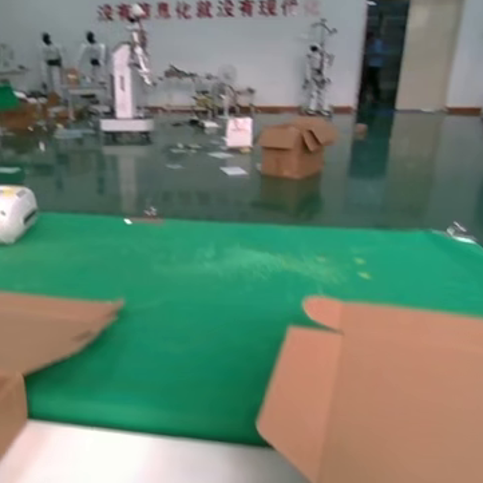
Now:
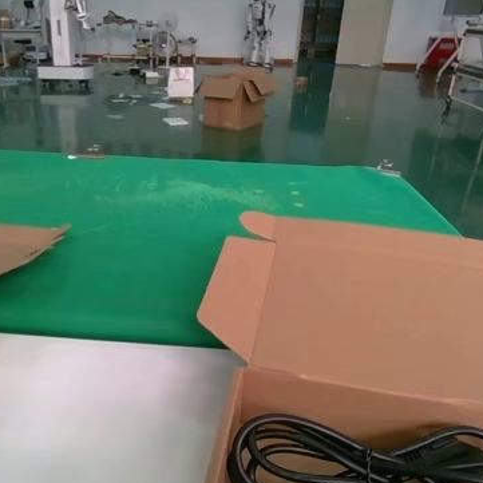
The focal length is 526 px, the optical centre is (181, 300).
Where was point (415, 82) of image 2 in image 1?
[481, 126]
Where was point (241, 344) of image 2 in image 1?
[306, 462]
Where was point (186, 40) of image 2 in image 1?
[245, 91]
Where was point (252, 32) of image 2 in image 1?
[310, 82]
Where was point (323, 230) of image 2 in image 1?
[394, 319]
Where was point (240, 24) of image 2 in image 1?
[298, 74]
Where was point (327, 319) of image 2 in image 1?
[403, 432]
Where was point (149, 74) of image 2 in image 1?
[207, 124]
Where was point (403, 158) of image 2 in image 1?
[470, 204]
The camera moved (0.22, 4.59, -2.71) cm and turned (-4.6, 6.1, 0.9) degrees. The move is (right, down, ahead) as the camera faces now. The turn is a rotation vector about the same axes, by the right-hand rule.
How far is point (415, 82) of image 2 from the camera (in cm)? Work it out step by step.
Same point in image 1: (481, 126)
Lens distortion: small
With the camera's turn undone = (481, 126) rotated by (4.6, -6.1, -0.9) degrees = (415, 84)
Shift in y = 84 - 82 = 2 px, too small to triangulate
Depth: about 679.5 cm
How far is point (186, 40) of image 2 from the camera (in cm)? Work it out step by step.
Same point in image 1: (245, 91)
Lens distortion: small
With the camera's turn undone = (245, 91) rotated by (4.6, -6.1, -0.9) degrees = (186, 41)
Shift in y = 41 - 40 = 1 px, too small to triangulate
Depth: about 678.2 cm
